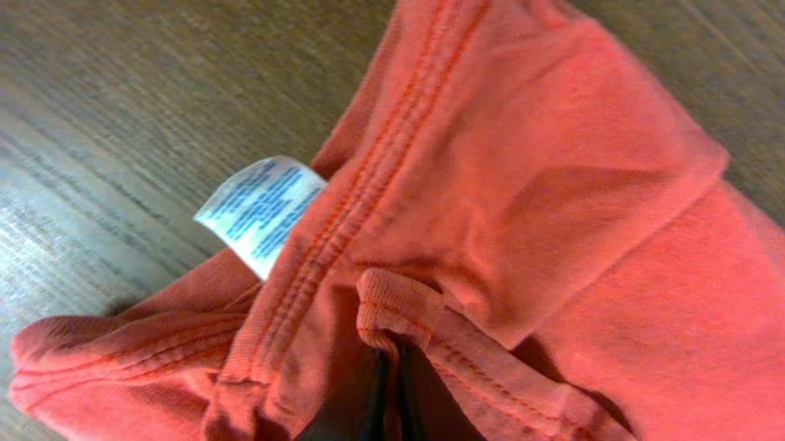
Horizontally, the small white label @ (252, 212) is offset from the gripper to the left.
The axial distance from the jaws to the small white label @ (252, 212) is 29mm.
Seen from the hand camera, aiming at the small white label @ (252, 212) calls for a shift up.
